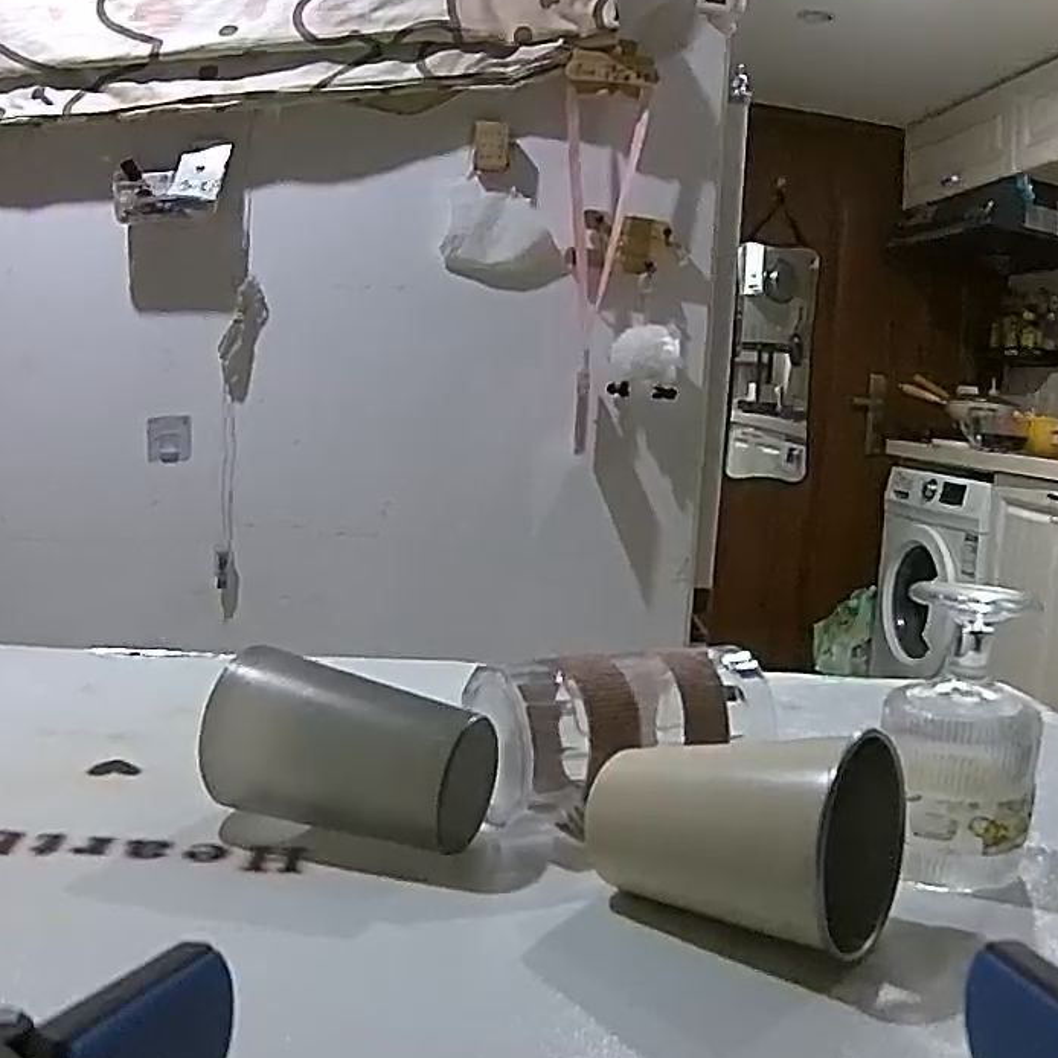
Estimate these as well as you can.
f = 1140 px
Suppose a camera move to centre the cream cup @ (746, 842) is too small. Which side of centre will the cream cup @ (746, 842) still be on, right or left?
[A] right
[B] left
A
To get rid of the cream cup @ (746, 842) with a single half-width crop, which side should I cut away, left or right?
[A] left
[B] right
B
